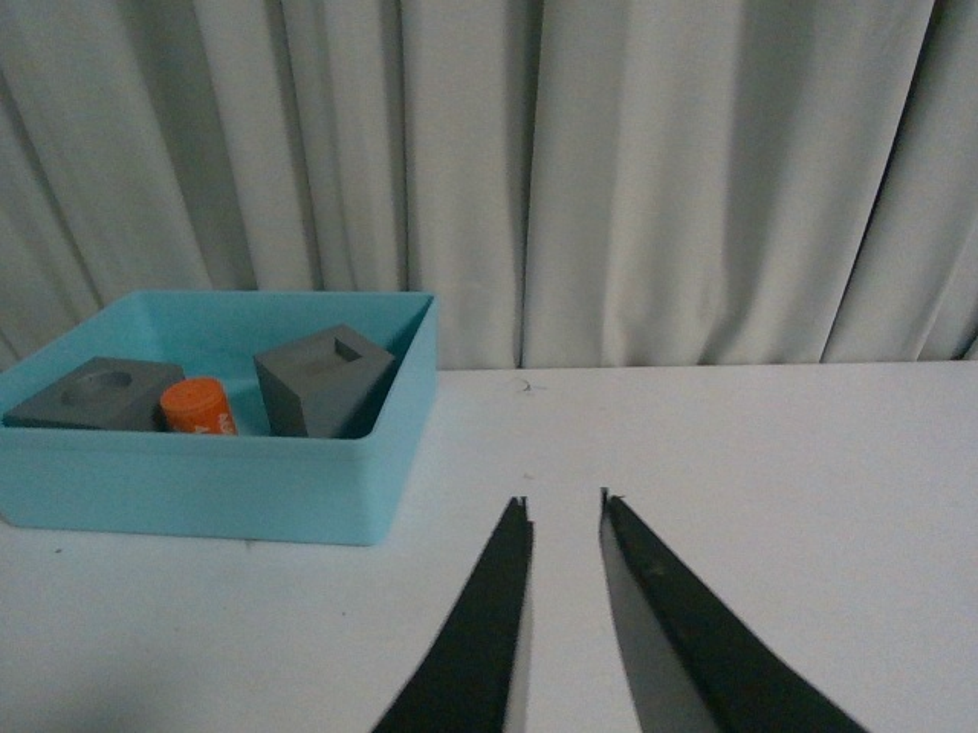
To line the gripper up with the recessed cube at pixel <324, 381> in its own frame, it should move 5.5 inches left and 7.0 inches down.
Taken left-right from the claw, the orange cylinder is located 9.2 inches left.
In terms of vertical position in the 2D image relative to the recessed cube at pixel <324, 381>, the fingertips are further down.
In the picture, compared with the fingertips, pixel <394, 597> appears lower.
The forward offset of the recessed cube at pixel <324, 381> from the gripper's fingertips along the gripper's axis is 13.4 inches.
